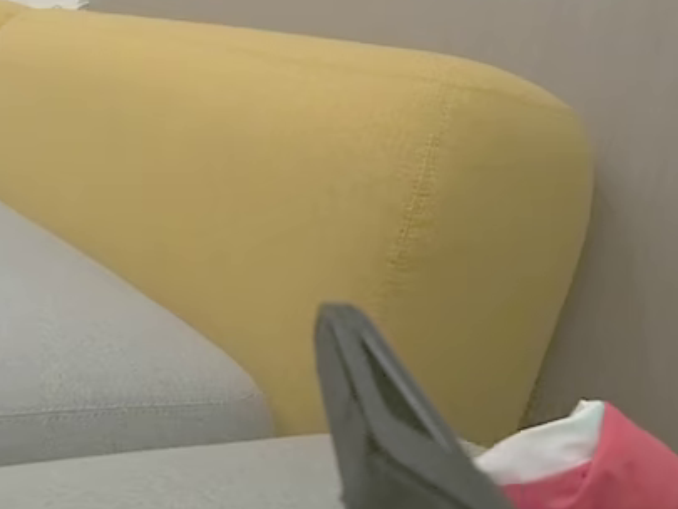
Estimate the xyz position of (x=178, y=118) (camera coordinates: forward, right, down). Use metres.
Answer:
(1.001, -0.197, -0.170)

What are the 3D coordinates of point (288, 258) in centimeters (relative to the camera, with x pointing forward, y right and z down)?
(84.1, -5.2, 0.4)

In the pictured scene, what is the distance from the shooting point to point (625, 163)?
969mm

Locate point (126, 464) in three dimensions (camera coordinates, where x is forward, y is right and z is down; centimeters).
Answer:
(48.0, -12.7, 12.8)

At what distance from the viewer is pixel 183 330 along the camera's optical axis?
826 millimetres

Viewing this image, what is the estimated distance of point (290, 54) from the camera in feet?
3.064

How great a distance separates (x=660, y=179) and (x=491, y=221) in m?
0.225

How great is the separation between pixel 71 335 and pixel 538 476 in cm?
47.9

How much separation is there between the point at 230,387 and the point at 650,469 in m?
0.482

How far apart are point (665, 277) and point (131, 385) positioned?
57.3cm

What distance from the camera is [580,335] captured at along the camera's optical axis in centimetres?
98.6

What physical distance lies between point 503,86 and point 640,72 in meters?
0.192

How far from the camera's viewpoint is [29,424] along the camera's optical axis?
572 mm

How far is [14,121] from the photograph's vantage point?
1.343 meters

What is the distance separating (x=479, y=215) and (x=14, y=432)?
1.537ft

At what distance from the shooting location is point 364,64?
0.868 m

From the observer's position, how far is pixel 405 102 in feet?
2.628

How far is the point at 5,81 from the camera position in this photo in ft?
4.585
